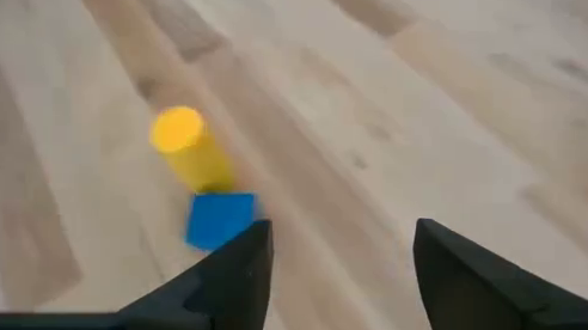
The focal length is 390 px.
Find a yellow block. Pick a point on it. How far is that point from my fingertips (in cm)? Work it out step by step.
Where the fingertips would meet: pixel (343, 237), depth: about 10.9 cm
Yellow block: pixel (183, 140), depth: about 20.9 cm
Forward = object depth - fingertip depth = 20.9 - 10.9 = 10.0 cm
Right of the fingertips: about -7.7 cm
Down from the fingertips: about -3.5 cm
Total distance = sqrt(forward^2 + right^2 + down^2) = sqrt(10.0^2 + (-7.7)^2 + (-3.5)^2) = 13.1 cm
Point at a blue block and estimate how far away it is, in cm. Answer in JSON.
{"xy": [222, 212], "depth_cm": 22.9}
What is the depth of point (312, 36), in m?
0.326
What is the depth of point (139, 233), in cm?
25.4
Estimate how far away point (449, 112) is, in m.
0.271
